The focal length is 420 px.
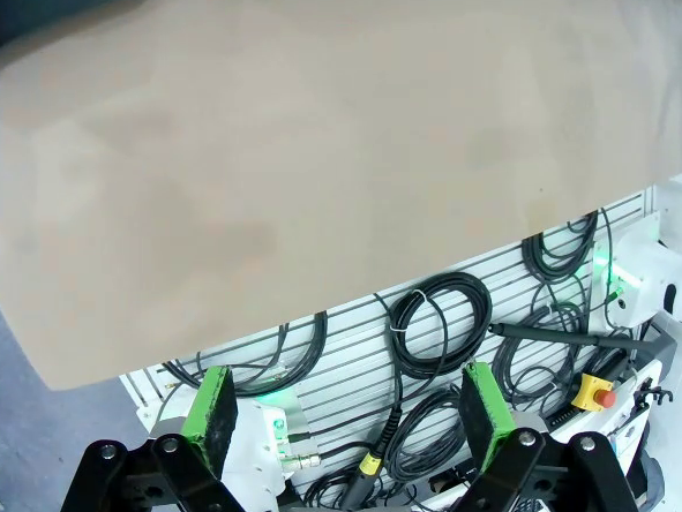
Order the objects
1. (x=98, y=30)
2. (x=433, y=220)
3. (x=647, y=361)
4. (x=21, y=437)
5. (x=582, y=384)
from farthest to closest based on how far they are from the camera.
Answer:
(x=21, y=437) → (x=647, y=361) → (x=582, y=384) → (x=433, y=220) → (x=98, y=30)

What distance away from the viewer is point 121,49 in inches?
11.18

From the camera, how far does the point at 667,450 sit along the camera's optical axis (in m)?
1.724

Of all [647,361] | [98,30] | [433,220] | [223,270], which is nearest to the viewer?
[98,30]

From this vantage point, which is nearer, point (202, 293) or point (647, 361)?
point (202, 293)

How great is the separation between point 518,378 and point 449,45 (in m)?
0.639

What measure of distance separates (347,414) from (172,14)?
611mm

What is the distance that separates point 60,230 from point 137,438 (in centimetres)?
146.1

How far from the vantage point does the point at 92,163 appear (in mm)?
310

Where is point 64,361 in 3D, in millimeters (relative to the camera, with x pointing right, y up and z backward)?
(-288, -110, -358)

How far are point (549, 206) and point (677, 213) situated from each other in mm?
1699

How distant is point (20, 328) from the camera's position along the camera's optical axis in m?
0.332

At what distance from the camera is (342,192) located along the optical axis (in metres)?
0.379

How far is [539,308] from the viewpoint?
0.693m

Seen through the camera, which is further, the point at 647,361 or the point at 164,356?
the point at 647,361

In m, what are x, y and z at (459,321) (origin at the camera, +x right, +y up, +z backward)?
(0.192, -0.105, -0.651)

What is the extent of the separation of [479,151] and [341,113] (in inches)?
5.93

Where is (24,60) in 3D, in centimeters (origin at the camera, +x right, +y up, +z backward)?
(-27.5, 17.2, -25.8)

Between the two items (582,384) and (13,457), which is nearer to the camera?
(582,384)

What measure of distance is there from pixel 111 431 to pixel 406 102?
5.397ft

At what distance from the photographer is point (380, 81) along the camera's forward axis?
1.158 feet

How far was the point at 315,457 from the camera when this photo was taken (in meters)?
0.592

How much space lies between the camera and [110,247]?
0.337m
